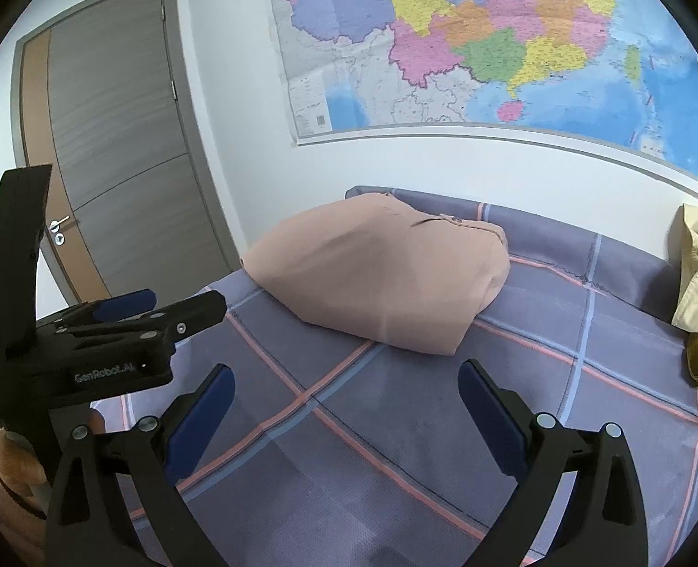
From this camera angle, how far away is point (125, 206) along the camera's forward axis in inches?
35.45

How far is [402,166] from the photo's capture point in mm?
406

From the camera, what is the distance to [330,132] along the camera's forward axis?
1.598ft

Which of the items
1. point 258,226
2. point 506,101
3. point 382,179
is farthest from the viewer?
point 258,226

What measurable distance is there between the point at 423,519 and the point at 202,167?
1.353m

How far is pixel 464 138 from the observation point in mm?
301

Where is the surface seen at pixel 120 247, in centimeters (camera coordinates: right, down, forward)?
(-102.4, -16.8, 94.5)

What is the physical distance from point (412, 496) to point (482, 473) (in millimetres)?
44

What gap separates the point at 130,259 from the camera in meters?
0.994

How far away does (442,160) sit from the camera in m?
0.346

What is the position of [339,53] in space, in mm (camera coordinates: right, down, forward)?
(-12, -389, 357)

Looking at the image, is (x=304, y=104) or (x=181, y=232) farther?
(x=181, y=232)

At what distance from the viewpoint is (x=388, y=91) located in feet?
1.124

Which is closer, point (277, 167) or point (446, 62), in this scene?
point (446, 62)

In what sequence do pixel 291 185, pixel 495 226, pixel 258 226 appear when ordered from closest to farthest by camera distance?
1. pixel 495 226
2. pixel 291 185
3. pixel 258 226

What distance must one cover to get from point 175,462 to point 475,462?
0.160 m

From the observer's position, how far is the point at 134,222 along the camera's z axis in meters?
0.955

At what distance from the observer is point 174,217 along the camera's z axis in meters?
1.079

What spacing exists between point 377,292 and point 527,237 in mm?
215

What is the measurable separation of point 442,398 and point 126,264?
1.366 meters

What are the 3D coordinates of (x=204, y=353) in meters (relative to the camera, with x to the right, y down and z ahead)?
(-0.152, 0.074, 0.261)

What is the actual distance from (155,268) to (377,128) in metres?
1.198

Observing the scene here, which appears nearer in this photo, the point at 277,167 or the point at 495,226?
the point at 495,226
